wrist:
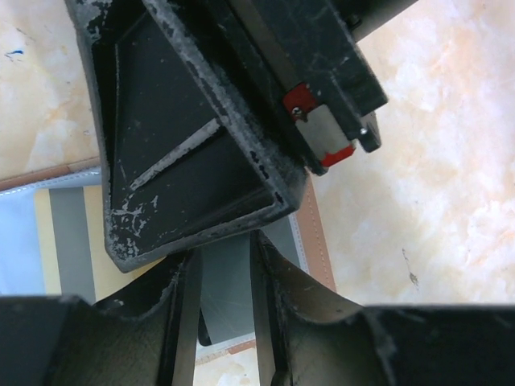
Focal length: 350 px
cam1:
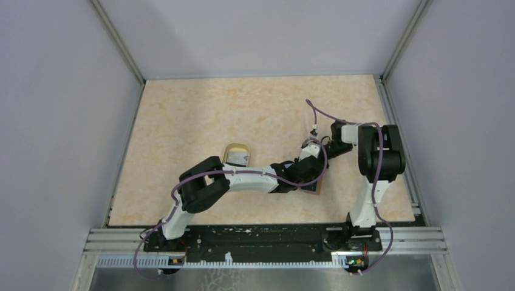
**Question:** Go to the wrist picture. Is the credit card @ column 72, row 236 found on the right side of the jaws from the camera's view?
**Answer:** No

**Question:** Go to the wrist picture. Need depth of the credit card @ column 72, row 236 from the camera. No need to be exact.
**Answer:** 0.14 metres

